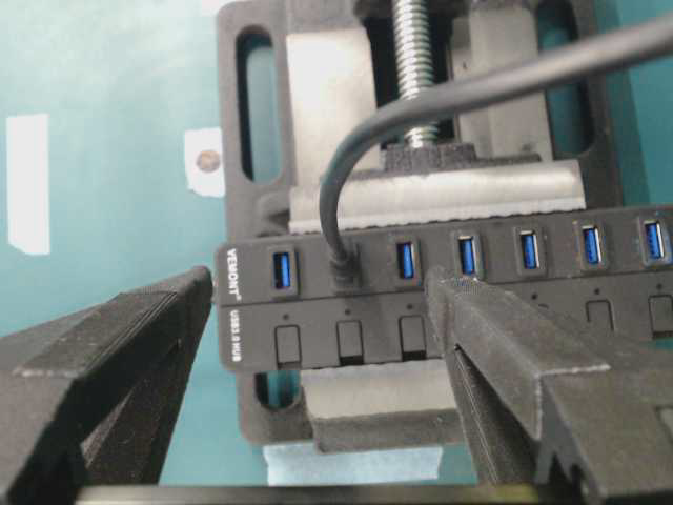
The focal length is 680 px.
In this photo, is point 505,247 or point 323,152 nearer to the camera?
point 505,247

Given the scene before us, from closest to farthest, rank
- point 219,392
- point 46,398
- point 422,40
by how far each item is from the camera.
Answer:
point 46,398
point 422,40
point 219,392

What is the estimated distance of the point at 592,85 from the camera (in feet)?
0.93

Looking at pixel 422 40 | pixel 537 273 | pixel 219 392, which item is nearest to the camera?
pixel 537 273

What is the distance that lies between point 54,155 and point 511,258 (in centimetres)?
20.0

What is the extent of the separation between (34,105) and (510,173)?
0.684 ft

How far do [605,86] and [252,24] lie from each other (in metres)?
0.15

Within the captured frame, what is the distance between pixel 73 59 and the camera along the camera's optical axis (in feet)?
1.00

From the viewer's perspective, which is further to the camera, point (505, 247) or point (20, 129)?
point (20, 129)

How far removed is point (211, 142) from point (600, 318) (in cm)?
17.2

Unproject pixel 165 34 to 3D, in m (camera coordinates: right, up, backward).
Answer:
(-0.074, 0.101, -0.305)

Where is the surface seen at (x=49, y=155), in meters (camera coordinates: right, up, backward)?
(-0.124, 0.047, -0.299)

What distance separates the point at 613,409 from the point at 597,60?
40mm

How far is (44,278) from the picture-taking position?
0.956ft

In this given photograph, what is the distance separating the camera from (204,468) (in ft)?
0.91

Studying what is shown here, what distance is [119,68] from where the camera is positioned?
0.30 meters

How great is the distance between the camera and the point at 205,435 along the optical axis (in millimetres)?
280

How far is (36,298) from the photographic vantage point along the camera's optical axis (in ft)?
0.95

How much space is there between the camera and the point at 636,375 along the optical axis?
0.277 feet

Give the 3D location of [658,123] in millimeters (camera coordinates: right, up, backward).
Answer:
(139, 59, -290)

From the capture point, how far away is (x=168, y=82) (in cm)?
30.1

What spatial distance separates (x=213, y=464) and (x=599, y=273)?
0.17 m

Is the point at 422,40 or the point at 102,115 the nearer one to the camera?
the point at 422,40
